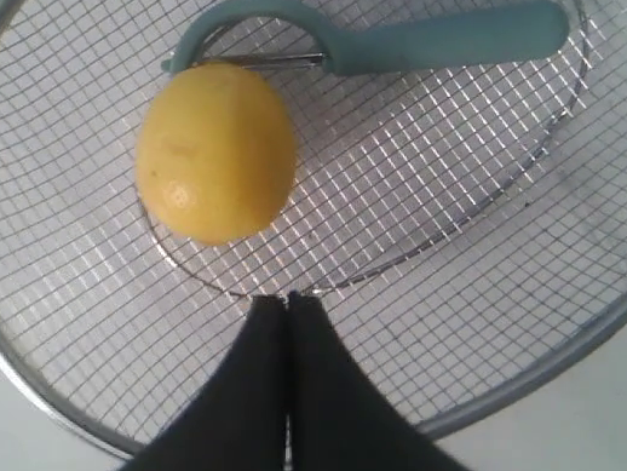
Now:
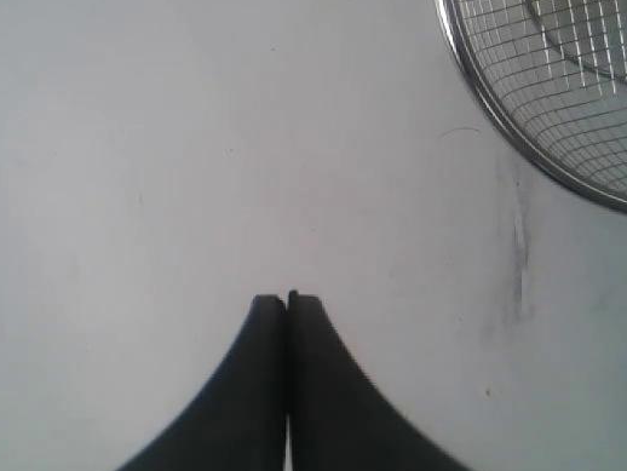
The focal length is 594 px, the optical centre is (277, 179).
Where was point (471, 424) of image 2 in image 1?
out of view
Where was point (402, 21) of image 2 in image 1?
[79, 316]
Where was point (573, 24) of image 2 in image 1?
[232, 267]
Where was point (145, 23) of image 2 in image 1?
out of view
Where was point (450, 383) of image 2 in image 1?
out of view
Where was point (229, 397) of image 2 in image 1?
on the gripper
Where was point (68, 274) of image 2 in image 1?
out of view
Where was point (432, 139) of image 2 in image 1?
[152, 414]
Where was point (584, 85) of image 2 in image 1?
hidden
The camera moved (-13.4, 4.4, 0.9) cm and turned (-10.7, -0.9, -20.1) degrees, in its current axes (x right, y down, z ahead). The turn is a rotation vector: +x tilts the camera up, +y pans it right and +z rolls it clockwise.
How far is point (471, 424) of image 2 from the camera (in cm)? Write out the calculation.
In image 1: out of view, so can't triangulate
Depth ≈ 27.0 cm
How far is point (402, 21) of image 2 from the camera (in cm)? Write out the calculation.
In image 1: (79, 316)
Lens distortion: small
Corrected for the turn = (79, 316) rotated by (10.7, 0.9, 20.1) degrees = (77, 132)
Parallax in x = 77 - 402 = -325 px
Pixels from centre = 77 - 277 = -200 px
Depth = (focal length · move right - pixels from centre · move ahead) / parallax = (594 · (-13.4) - (-200) · 0.9) / (-325) = (-7959.6 - (-180)) / (-325) = -7779.6 / (-325) = 23.9 cm
